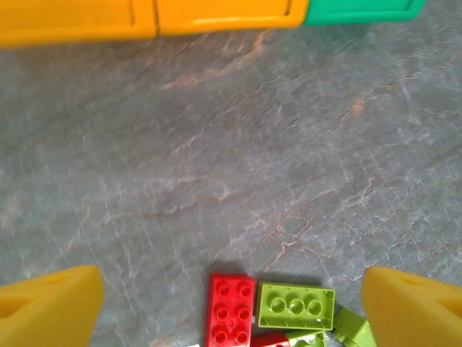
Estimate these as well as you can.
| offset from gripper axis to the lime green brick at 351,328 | 9.6cm to the right / 13.4cm down. |
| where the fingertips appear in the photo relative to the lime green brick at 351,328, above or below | Above. |
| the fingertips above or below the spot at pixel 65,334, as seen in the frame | Above. |
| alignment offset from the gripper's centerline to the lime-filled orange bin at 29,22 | 13.1cm to the left / 8.1cm up. |
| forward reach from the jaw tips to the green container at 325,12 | 20.2cm. |
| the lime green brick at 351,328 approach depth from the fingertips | 7.9cm. |
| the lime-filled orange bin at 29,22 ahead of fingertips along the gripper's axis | 13.6cm. |
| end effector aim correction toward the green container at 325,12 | 7.7cm to the right / 9.1cm up. |
